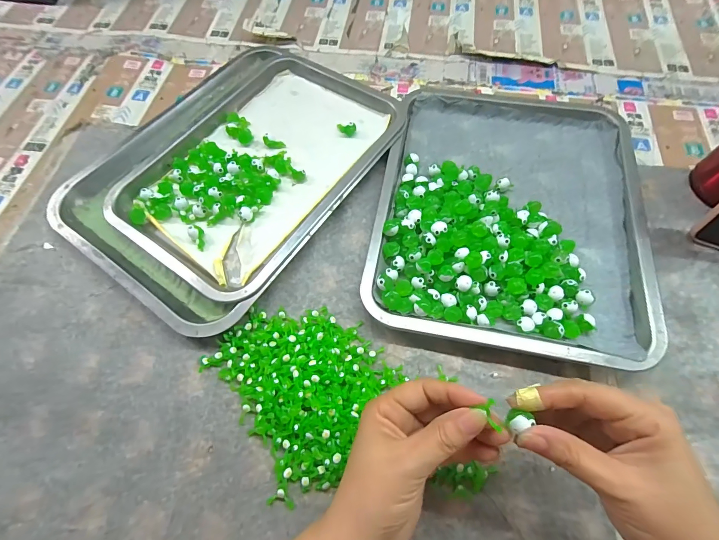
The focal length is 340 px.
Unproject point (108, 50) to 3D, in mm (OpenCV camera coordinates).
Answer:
(-366, -320, 500)

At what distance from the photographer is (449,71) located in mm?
469

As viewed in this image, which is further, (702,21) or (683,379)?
(702,21)

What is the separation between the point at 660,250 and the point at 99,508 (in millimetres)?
550

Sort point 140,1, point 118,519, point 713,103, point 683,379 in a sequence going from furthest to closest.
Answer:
point 140,1
point 713,103
point 683,379
point 118,519

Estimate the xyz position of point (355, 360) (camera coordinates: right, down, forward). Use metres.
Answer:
(-0.004, 0.081, 0.305)

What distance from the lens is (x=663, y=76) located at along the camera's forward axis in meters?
0.45

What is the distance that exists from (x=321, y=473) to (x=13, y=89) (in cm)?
64.2

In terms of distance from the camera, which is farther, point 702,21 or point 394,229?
point 702,21

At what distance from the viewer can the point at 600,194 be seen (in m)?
0.38

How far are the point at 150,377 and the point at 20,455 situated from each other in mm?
109

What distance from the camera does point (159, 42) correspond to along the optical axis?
50.4cm

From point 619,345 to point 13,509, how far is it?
513mm

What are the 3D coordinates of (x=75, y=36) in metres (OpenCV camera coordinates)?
(-0.431, -0.353, 0.520)

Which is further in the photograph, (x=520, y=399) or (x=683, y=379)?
(x=683, y=379)

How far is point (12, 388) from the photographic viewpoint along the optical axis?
0.30m

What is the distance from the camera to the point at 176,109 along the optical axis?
43.9 cm

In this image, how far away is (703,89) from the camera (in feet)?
1.45

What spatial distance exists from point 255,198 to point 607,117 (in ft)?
1.36

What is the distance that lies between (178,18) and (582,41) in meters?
0.60

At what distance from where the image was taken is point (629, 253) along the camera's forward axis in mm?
331

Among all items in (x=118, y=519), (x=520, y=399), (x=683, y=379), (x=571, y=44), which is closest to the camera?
(x=520, y=399)

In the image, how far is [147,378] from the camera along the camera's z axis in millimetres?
305
